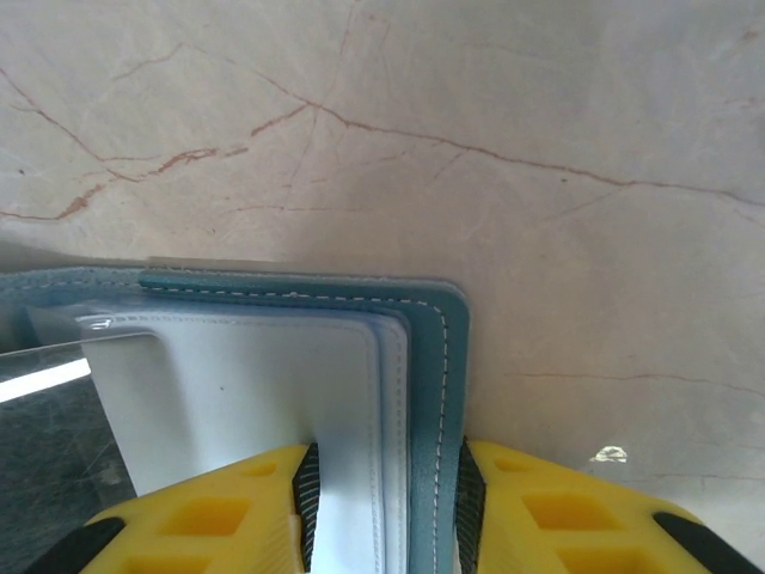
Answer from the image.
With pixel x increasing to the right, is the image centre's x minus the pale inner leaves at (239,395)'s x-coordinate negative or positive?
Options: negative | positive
positive

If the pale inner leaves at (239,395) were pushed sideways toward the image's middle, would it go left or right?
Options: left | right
right

